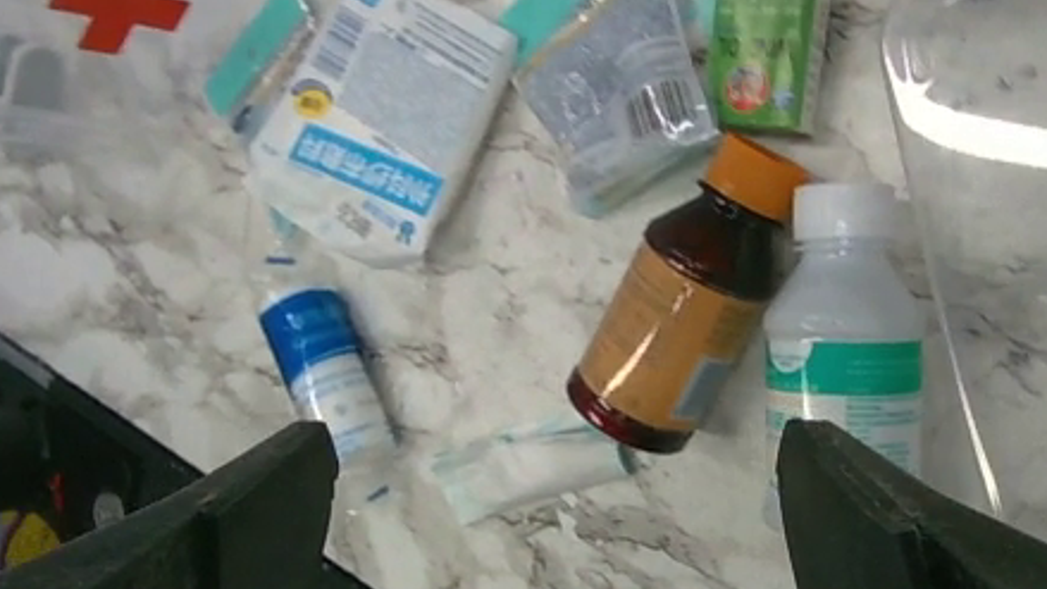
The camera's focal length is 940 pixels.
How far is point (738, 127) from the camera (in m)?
0.29
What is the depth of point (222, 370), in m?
0.47
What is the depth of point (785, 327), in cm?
26.3
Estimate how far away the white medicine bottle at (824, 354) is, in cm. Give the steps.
Physical span ≈ 4.2 cm
Edges: (767, 355), (922, 353)
Apparent span = sqrt((922 - 767)^2 + (355 - 353)^2) = 155 px
Depth = focal length * physical span / apparent span = 940 * 4.2 / 155 = 25.5 cm
